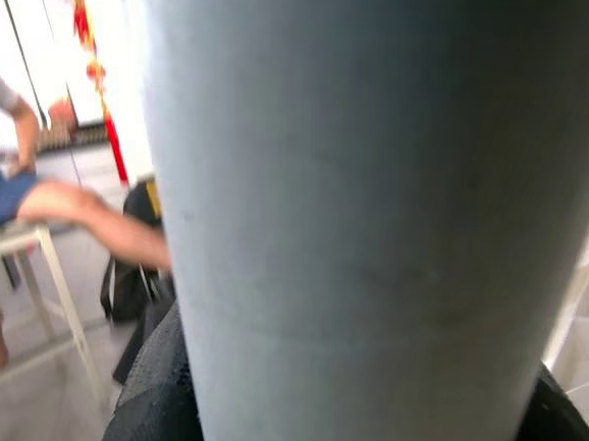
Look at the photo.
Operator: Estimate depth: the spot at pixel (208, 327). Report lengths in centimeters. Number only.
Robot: 5.6
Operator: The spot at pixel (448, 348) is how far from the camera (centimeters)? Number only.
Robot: 5.3
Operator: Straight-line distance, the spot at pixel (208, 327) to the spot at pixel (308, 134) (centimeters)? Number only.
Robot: 3.1
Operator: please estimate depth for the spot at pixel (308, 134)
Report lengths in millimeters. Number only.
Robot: 41
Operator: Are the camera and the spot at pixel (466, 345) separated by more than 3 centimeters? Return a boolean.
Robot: true
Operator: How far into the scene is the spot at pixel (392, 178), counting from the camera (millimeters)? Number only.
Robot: 42
